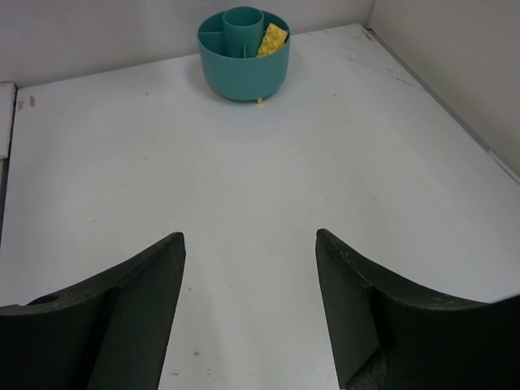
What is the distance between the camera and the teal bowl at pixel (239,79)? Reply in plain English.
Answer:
From where the picture was taken, the teal bowl is about 497 millimeters away.
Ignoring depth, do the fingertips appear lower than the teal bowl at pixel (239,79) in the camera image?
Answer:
Yes.
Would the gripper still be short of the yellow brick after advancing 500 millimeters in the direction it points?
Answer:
no
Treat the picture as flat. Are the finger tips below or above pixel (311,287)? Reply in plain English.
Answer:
The finger tips appear above pixel (311,287) in the picture.
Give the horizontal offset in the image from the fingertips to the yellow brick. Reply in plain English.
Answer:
With respect to the gripper tips, the lateral displacement of the yellow brick is 27 millimeters to the right.
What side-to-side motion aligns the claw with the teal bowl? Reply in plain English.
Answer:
Centering the tool tip on the teal bowl calls for a sideways translation of 28 millimeters to the left.
